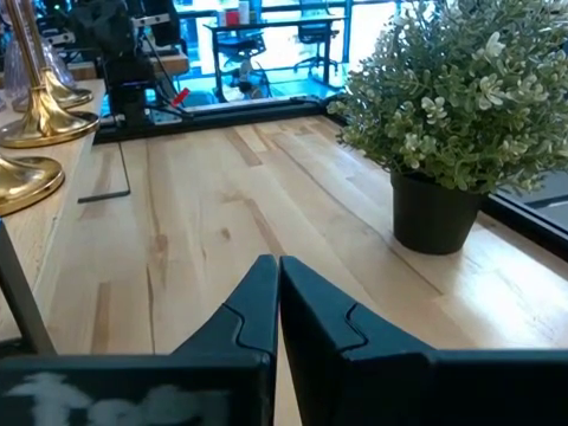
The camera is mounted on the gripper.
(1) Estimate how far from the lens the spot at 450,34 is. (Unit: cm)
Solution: 28
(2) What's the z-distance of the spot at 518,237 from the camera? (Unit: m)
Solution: 0.40
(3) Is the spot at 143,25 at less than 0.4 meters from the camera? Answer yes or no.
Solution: No.
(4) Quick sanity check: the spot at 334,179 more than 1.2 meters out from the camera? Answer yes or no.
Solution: No.
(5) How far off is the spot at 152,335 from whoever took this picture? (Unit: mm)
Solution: 286
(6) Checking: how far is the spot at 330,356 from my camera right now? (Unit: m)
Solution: 0.07
